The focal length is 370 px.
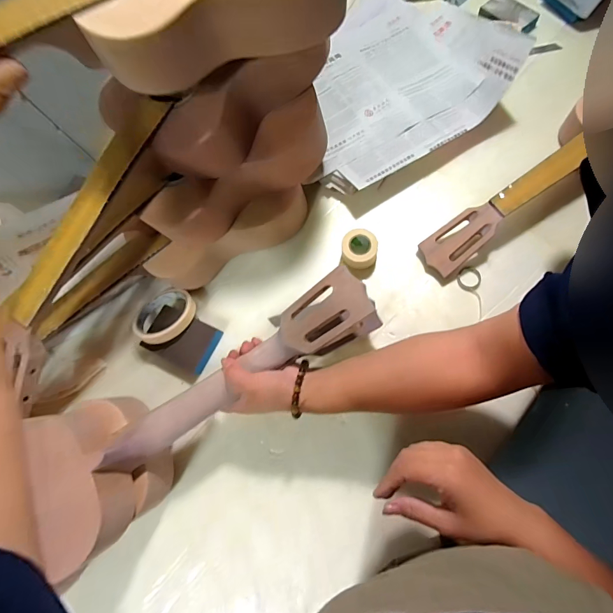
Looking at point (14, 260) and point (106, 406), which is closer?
point (106, 406)

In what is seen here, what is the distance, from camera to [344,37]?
0.669 m

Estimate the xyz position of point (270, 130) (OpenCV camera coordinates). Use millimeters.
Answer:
(-46, -236, 486)

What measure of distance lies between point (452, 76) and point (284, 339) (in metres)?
0.563

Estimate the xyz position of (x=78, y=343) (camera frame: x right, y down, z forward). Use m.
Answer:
(-0.340, 0.052, 0.619)

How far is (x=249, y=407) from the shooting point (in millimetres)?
449

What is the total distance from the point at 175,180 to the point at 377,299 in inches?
13.00

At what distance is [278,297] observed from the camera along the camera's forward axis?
595 millimetres

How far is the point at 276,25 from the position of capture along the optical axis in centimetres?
35.0

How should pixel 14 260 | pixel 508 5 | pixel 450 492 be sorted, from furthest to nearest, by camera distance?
pixel 508 5, pixel 14 260, pixel 450 492

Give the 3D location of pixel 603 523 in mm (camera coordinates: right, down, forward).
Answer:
(766, 555, 915)

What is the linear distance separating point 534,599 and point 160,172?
54.5cm

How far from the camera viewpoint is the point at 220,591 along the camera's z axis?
19.55 inches

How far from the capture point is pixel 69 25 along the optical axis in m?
0.336

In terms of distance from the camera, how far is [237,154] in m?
0.472

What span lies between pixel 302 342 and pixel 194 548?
302 mm

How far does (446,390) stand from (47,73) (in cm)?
79.5

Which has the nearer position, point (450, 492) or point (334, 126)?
point (450, 492)

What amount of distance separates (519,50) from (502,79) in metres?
0.045

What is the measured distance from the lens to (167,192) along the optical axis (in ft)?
1.657

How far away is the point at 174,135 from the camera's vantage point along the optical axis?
1.419ft

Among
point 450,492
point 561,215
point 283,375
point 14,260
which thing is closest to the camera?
point 450,492

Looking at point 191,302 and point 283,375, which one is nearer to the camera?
point 283,375
